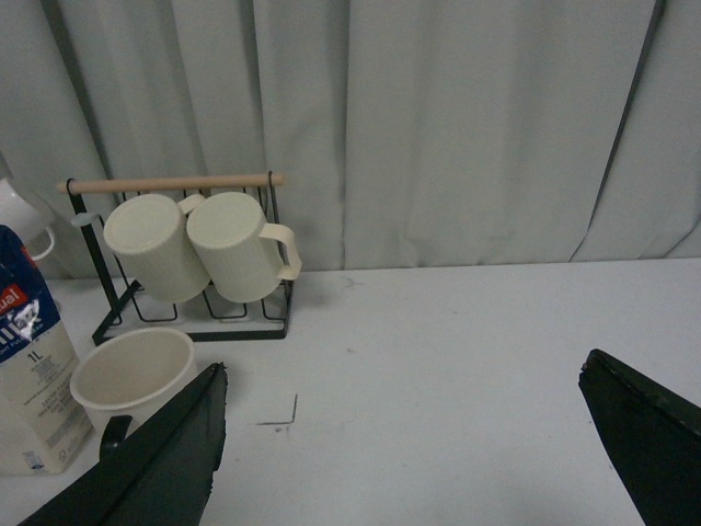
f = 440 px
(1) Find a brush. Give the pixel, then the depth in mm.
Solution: No brush in view, so I can't say.
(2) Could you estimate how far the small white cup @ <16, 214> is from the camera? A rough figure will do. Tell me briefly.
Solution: 472 mm from the camera.
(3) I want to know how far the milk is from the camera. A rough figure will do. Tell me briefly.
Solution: Approximately 323 mm.
